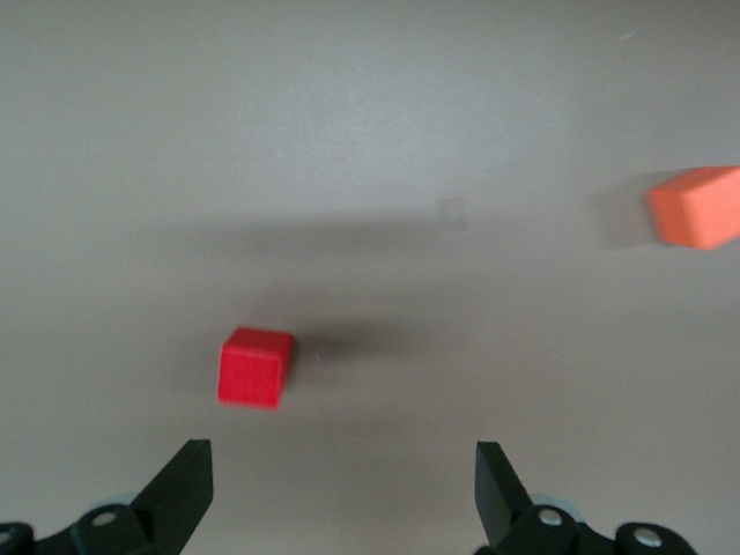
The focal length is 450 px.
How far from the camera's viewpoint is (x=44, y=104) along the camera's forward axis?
34.8 cm

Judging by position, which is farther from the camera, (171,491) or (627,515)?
(627,515)

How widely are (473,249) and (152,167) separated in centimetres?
27.5

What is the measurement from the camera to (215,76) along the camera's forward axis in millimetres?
347

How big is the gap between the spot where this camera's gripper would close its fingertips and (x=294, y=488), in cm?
31.7

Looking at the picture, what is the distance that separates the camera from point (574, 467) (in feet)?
1.455

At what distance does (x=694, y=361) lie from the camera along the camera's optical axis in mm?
419

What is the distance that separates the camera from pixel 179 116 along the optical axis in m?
0.353

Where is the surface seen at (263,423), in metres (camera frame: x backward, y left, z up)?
(-0.422, 0.104, -0.133)

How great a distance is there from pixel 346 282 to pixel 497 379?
16.9 centimetres

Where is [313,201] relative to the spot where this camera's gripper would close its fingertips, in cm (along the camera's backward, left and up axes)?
(-20.8, 3.9, 12.9)

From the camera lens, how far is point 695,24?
34.9cm

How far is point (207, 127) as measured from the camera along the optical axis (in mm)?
355

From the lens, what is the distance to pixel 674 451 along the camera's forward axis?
442 mm

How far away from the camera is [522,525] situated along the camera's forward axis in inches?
4.02

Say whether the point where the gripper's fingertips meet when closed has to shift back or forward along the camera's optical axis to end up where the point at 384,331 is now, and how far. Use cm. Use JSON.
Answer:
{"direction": "forward", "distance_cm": 23.9}

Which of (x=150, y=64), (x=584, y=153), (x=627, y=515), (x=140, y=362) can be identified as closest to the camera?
(x=150, y=64)

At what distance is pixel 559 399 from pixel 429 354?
13.5 cm

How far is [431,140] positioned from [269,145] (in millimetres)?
131

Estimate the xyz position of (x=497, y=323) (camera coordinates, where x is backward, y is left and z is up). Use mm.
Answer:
(-404, -112, -37)

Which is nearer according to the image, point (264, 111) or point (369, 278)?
point (264, 111)

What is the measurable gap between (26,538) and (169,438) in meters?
0.359

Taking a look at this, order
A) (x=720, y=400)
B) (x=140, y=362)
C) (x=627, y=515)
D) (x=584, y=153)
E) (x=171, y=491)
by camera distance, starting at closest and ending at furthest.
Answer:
(x=171, y=491) < (x=584, y=153) < (x=140, y=362) < (x=720, y=400) < (x=627, y=515)

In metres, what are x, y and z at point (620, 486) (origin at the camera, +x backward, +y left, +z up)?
(-0.451, -0.250, -0.207)

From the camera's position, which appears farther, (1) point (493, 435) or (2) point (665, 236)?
(1) point (493, 435)

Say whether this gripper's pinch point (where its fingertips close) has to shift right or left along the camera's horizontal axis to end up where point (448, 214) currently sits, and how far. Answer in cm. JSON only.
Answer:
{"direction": "right", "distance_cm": 7.3}

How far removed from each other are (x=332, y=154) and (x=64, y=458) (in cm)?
38.3
